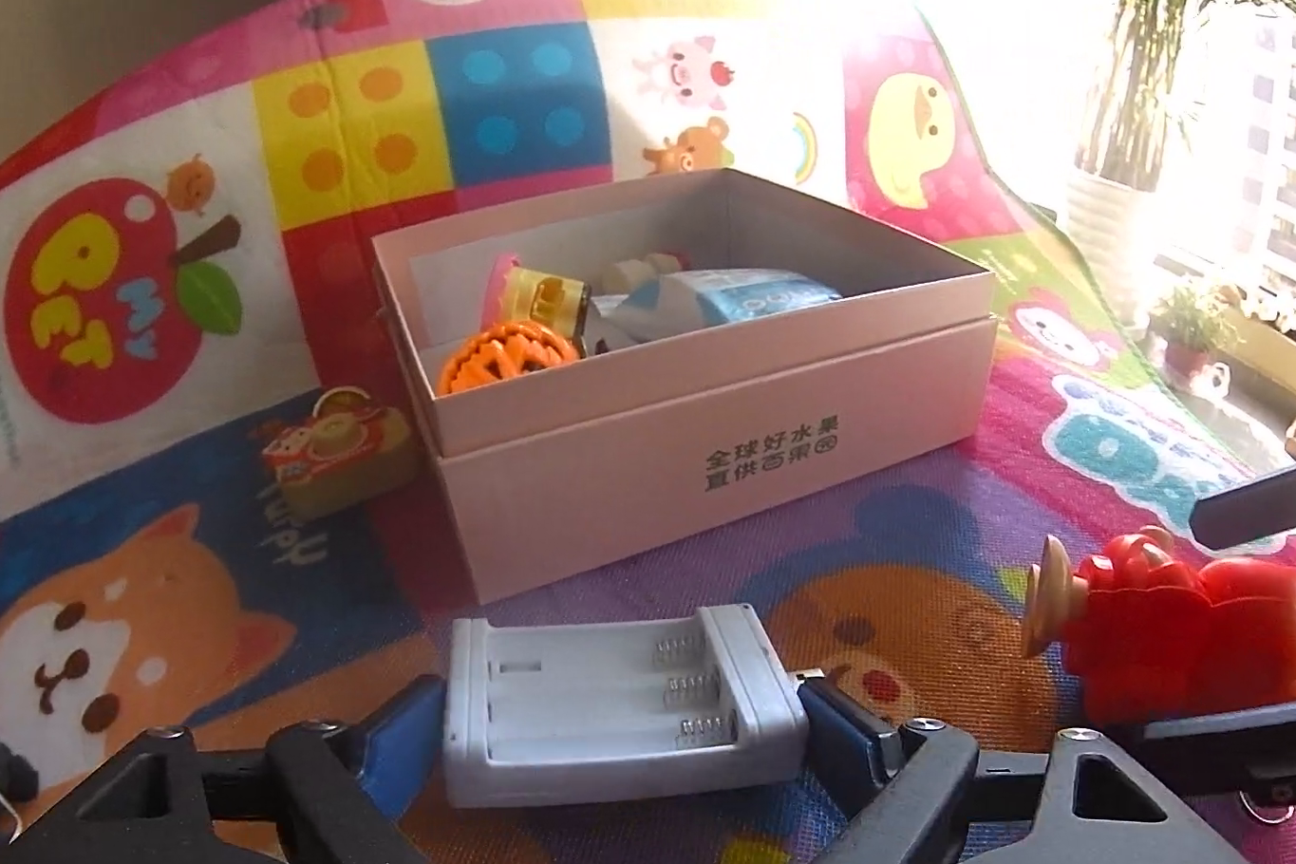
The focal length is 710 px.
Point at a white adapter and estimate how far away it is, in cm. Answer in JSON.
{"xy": [672, 705], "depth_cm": 14.8}
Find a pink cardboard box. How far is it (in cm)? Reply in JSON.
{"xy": [609, 458], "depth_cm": 19.0}
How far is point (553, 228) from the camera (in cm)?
33.3
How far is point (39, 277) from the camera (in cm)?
26.2
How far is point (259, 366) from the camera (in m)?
0.330
